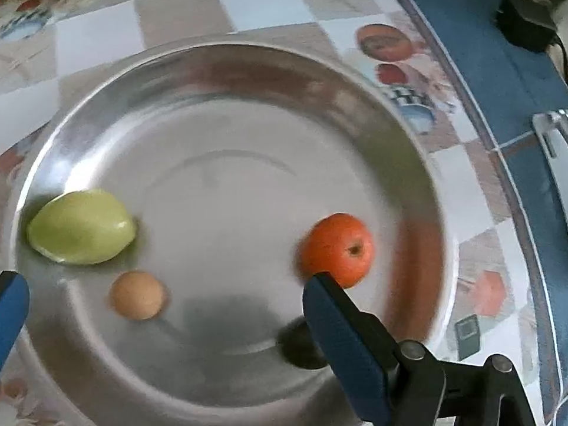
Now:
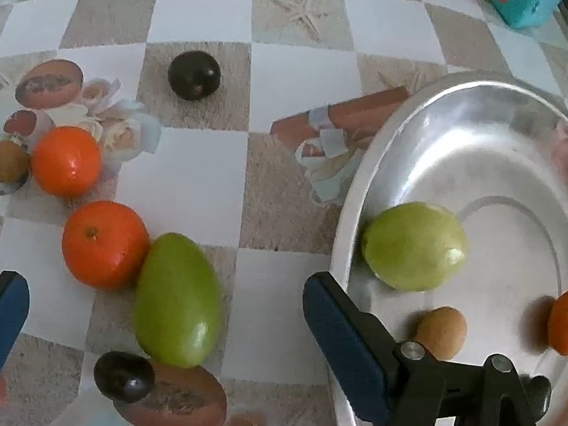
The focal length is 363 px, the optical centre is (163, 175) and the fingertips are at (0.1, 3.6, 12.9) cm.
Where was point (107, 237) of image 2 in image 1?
out of view
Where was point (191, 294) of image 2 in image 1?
out of view
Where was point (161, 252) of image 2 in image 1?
out of view
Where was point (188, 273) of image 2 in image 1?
out of view
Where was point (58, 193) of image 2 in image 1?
out of view
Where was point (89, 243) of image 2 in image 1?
out of view
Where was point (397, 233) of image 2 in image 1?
[44, 224]
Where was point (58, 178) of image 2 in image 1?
out of view
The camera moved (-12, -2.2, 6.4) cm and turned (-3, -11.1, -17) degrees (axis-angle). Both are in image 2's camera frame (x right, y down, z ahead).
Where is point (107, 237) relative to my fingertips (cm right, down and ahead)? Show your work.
Match in image 1: out of view, so can't triangulate
Depth ≈ 14.7 cm
Right of the camera = (x − centre x) × depth ÷ focal length = (107 − 163) × 14.7 ÷ 363 = -2.3 cm
Down from the camera = (y − centre y) × depth ÷ focal length = (237 − 175) × 14.7 ÷ 363 = 2.5 cm
Offset = (right, down, depth) − fingertips = (-2.3, 2.5, 14.7) − (0.1, 3.6, 12.9) = (-2.4, -1.1, 1.8) cm
Would closing now pinch that exact spot? no
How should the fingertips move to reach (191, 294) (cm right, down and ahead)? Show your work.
Match in image 1: out of view, so can't triangulate
Depth ≈ 13.2 cm
Right of the camera ≈ 1.1 cm
Down from the camera ≈ 4.5 cm
Offset = (right, down, depth) − fingertips = (1.1, 4.5, 13.2) − (0.1, 3.6, 12.9) = (1.0, 0.9, 0.3) cm
Would closing now pinch that exact spot? yes
